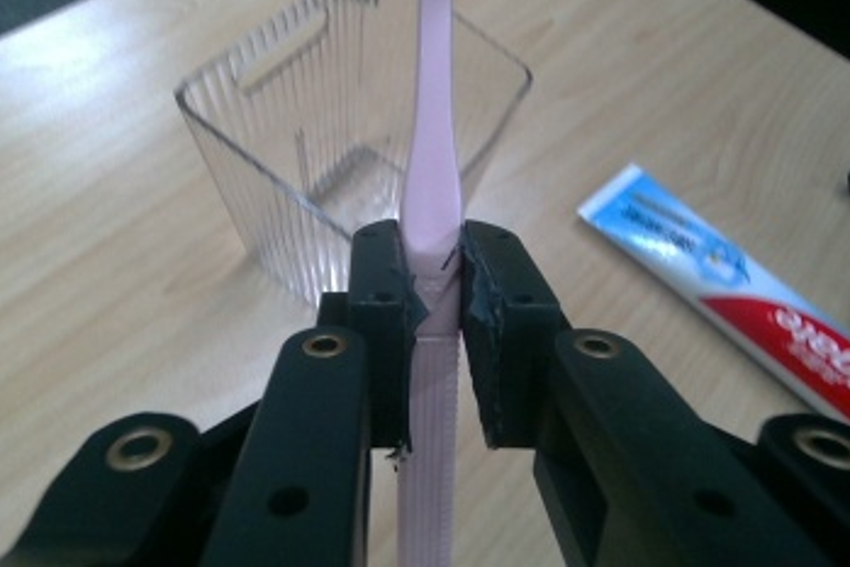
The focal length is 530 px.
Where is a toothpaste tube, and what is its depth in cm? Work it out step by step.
Pixel: (814, 356)
Edges: (740, 343), (785, 285)
Apparent size = sqrt((785 - 740)**2 + (343 - 285)**2) = 73 px
True size ~ 3.7 cm
Depth = focal length * true size / apparent size = 530 * 3.7 / 73 = 26.9 cm
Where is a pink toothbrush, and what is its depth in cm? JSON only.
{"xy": [429, 205], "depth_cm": 9.8}
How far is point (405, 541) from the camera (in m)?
0.110
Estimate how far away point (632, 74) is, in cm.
36.9
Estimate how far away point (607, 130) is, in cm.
34.4
